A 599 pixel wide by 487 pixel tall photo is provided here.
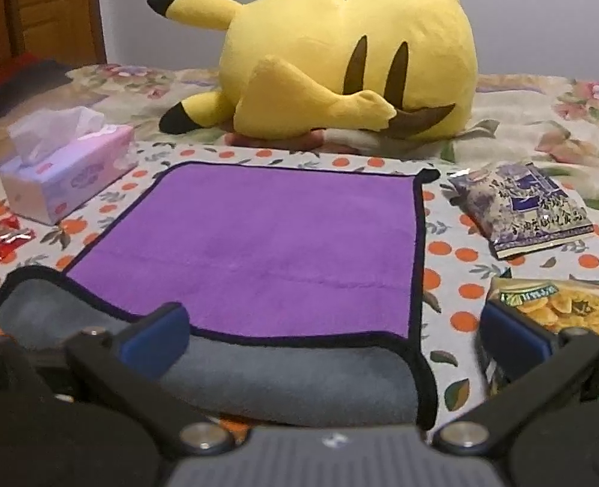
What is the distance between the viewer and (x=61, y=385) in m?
0.084

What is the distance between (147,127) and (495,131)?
58.8 cm

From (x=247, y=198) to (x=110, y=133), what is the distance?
0.198 meters

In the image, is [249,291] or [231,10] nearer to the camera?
[249,291]

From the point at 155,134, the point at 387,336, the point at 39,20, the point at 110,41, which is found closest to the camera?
the point at 387,336

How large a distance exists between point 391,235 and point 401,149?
26.7cm

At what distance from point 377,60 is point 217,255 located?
0.353m

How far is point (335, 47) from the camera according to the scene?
0.567 m

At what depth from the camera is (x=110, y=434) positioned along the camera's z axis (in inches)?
2.23

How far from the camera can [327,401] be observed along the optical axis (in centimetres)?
22.8

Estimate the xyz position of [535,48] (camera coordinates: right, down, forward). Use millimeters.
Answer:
(871, -714, 1361)

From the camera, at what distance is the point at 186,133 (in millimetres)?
713

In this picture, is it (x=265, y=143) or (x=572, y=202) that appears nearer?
(x=572, y=202)

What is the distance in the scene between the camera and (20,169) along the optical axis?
41.9 cm

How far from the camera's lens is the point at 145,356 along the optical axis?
0.104m

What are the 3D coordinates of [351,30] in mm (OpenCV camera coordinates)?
(69, -294, 564)

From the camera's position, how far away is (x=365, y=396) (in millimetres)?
225

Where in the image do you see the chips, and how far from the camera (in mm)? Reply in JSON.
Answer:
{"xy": [576, 302], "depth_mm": 244}
